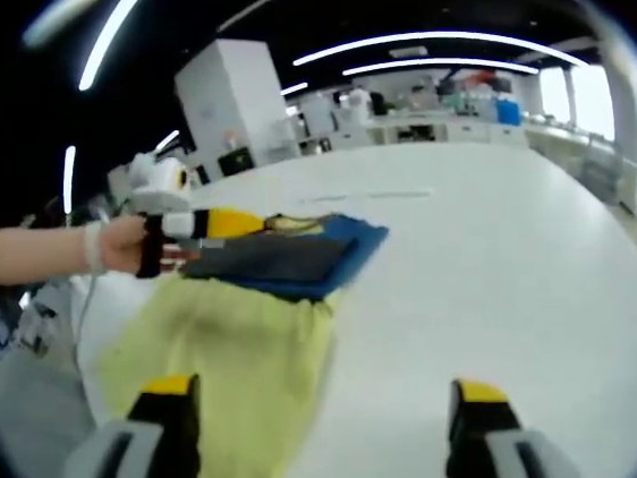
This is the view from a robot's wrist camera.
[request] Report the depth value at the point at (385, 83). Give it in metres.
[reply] It's 4.948 metres away.
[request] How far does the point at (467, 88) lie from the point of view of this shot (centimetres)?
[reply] The point at (467, 88) sits about 392.2 centimetres away.
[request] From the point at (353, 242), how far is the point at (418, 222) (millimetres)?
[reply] Straight line: 109 millimetres.
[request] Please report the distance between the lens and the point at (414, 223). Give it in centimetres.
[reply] I'd estimate 32.4 centimetres.
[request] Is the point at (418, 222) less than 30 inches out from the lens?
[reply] yep
